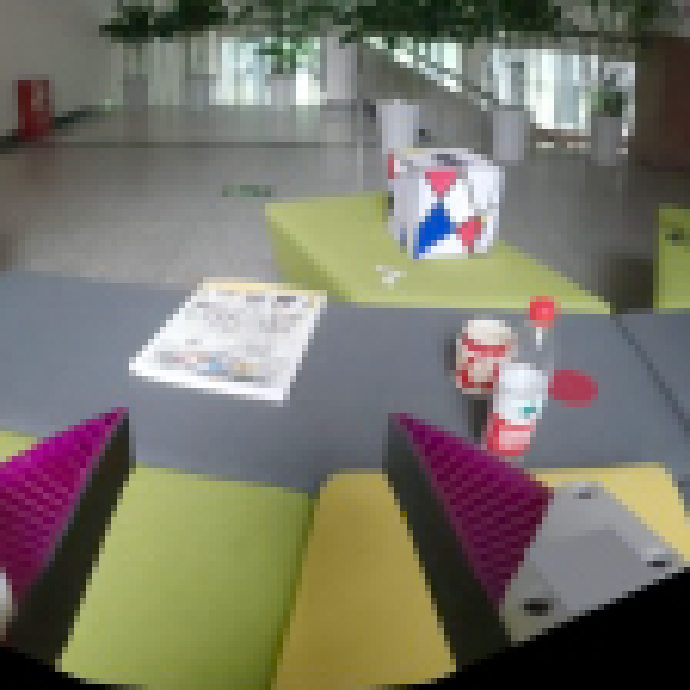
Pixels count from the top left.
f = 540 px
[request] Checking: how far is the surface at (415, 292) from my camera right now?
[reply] 1.079 metres
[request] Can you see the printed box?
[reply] Yes
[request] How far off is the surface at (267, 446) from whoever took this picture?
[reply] 0.689 metres
